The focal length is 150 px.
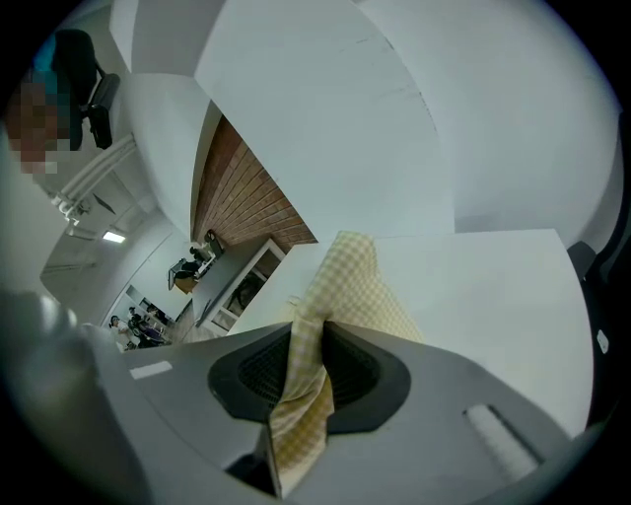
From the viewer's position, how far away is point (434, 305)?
174 mm

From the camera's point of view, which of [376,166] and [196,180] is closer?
[376,166]

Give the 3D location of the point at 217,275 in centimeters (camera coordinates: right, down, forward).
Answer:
(-84.7, 22.9, 115.6)

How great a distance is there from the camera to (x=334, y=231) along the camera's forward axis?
1.422 feet

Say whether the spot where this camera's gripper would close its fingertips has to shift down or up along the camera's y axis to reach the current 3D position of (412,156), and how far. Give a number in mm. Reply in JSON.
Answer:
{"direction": "up", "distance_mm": 206}

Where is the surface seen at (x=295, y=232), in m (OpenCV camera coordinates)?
(-0.120, -0.107, 0.916)

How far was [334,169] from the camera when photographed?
28.9 cm

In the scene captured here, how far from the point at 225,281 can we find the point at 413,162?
108.9cm

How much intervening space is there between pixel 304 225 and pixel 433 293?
2.330ft

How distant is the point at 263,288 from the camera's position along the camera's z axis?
0.51 meters

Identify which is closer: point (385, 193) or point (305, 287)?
point (385, 193)

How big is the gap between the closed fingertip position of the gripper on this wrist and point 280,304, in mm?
310

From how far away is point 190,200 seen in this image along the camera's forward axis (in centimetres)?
116.1

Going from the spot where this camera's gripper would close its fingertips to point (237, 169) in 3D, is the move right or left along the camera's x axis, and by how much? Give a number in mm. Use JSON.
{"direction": "left", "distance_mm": 430}

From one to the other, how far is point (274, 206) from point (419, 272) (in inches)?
30.43

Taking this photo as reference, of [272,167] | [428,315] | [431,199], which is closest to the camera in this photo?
[428,315]

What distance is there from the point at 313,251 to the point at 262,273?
74.22 inches

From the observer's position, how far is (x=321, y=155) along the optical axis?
279 mm

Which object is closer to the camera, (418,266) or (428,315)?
(428,315)

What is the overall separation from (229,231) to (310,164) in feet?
5.05

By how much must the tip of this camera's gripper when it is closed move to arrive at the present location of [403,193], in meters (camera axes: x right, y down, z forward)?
(0.177, -0.159, 0.143)

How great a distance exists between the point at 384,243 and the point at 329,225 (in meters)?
0.16

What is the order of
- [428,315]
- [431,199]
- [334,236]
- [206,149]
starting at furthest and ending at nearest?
[206,149], [334,236], [431,199], [428,315]

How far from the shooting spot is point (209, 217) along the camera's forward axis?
153.3 centimetres

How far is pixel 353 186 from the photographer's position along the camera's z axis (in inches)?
11.72

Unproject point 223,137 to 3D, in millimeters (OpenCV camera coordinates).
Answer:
(-469, -576, 587)

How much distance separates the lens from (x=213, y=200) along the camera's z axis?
3.799 ft
